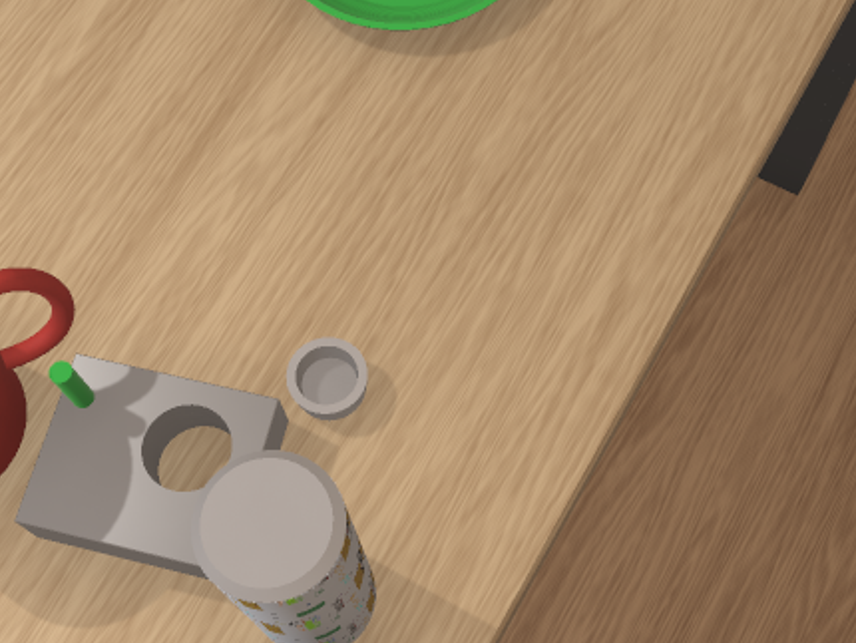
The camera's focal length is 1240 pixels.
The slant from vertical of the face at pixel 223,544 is 90°.
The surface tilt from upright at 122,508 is 90°.
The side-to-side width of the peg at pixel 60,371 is 10 mm.
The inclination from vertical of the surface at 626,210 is 90°.
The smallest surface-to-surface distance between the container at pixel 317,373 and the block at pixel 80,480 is 6 mm.
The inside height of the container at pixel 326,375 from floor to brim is 11 mm.
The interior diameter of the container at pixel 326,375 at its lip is 29 mm.
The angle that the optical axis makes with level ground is 67°.
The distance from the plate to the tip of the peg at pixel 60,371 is 32 mm.
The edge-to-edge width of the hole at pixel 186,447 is 40 mm.
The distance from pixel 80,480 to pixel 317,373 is 116 mm.
